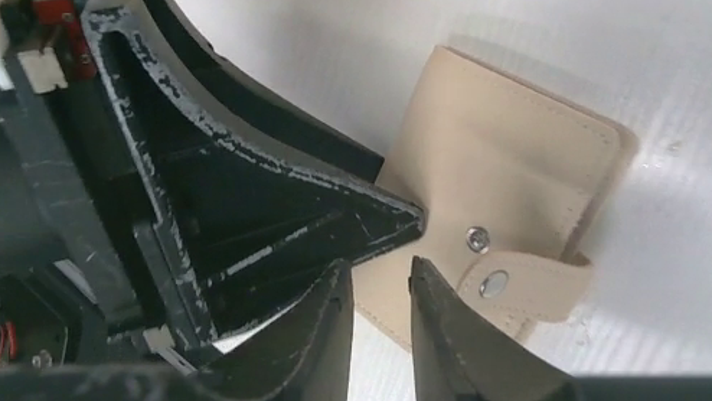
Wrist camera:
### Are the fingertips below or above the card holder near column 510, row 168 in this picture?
below

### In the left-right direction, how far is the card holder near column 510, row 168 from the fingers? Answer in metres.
right 0.042 m

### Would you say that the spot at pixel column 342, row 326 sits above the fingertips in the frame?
no

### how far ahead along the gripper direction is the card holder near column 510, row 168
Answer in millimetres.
45 mm

